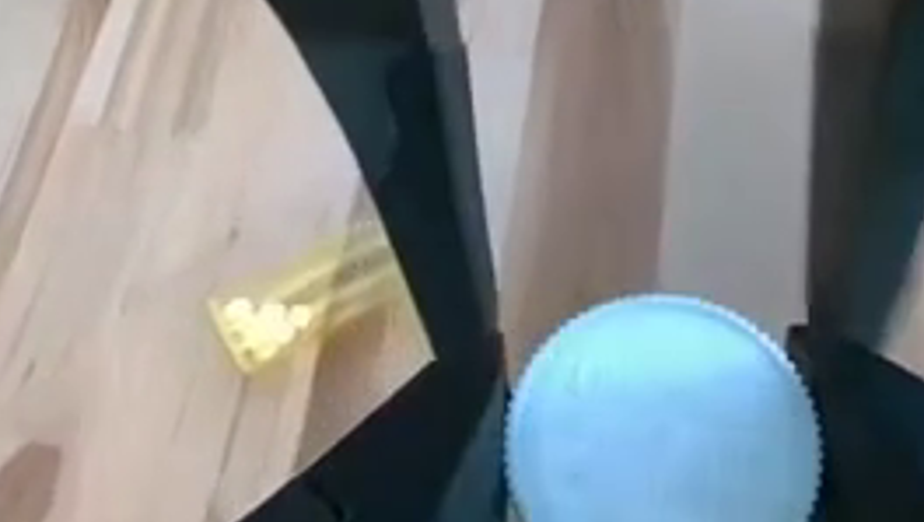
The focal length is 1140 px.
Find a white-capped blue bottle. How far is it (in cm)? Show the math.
Position in the image: (663, 446)
Endpoints: (513, 488), (818, 427)
Apparent size = sqrt((818 - 513)^2 + (488 - 427)^2) = 311 px
Physical size ≈ 2.5 cm
Distance from the camera = focal length * physical size / apparent size = 1140 * 2.5 / 311 = 9.2 cm
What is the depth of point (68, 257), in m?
0.308
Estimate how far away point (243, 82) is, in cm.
33.6
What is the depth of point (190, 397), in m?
0.292
